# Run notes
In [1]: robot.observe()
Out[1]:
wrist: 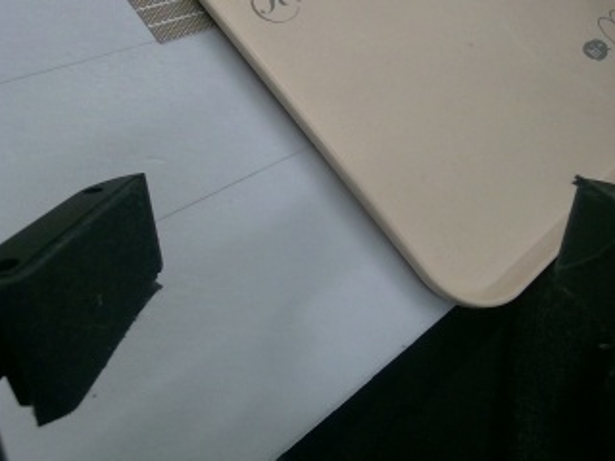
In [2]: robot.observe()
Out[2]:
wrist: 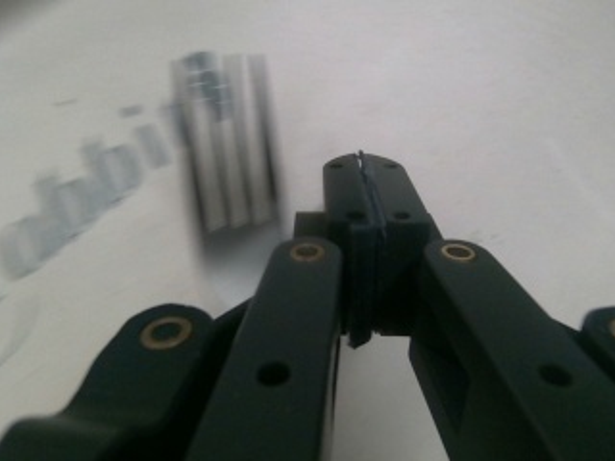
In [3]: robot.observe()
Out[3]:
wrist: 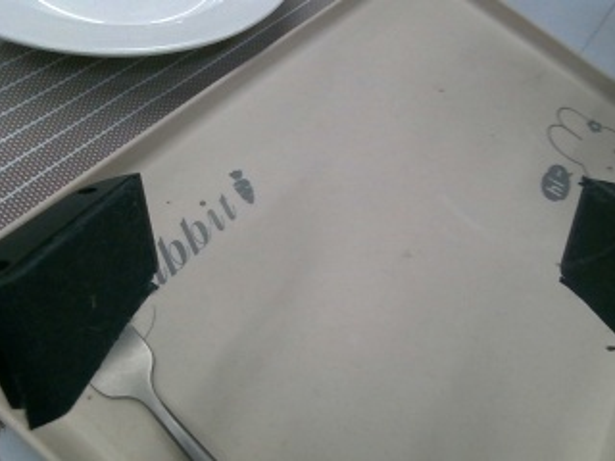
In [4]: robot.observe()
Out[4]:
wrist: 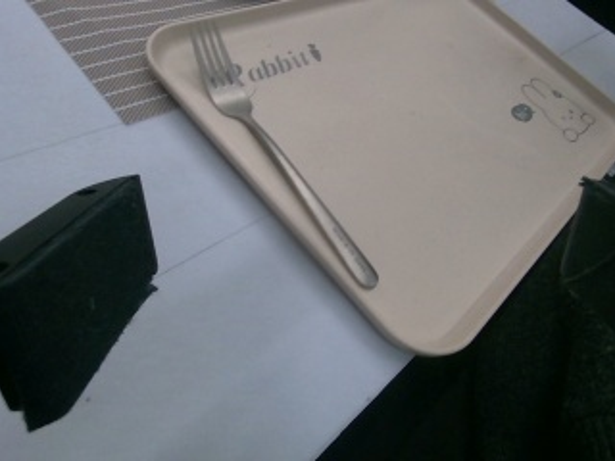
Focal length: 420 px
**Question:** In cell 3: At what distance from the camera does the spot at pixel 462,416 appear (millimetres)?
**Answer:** 179 mm

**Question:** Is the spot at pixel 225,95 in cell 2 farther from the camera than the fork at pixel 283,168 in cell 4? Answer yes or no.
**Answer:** no

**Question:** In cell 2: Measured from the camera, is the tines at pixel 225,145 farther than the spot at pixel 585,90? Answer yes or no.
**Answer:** no

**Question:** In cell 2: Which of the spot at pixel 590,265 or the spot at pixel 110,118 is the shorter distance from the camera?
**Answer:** the spot at pixel 110,118

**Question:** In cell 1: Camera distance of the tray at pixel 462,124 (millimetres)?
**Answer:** 245 mm

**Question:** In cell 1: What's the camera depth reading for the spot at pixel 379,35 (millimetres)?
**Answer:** 260 mm

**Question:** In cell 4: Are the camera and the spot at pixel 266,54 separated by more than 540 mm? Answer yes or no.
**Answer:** no

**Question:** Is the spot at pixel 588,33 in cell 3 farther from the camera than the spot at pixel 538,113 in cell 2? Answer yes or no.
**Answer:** yes

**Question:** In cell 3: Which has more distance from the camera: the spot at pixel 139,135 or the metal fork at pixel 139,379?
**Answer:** the spot at pixel 139,135

